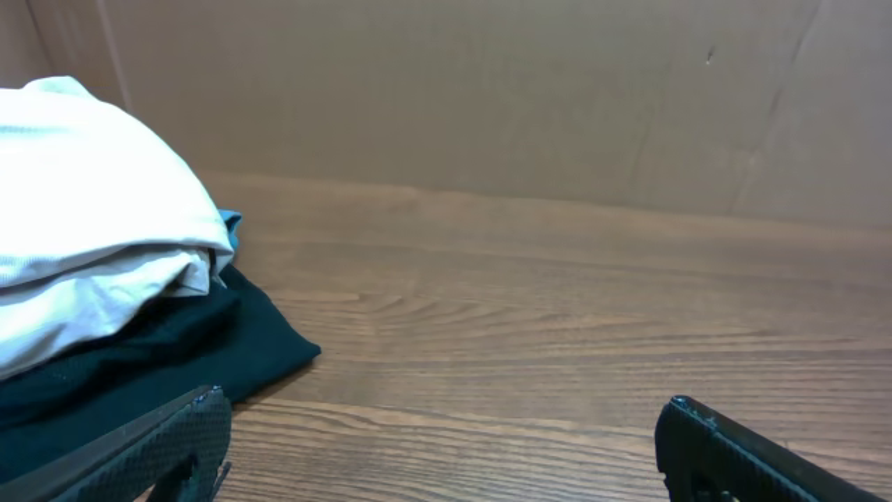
[request] After a 9 cm push forward along its pointing axis, is the end effector still shy of the black garment seen at 218,339?
[reply] yes
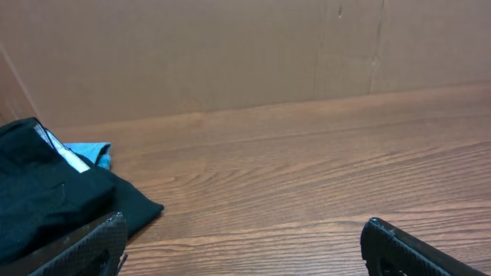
[request] After a 6 cm push forward along its pointing axis, is the end effector still shy of the black garment seen at 55,198?
[reply] yes
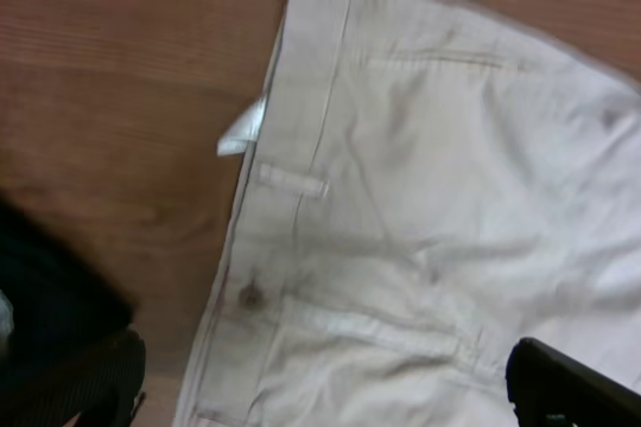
[request] After a 10 cm push forward along its pointing axis, is the end effector still shy of the white garment seen at 471,208?
[reply] yes
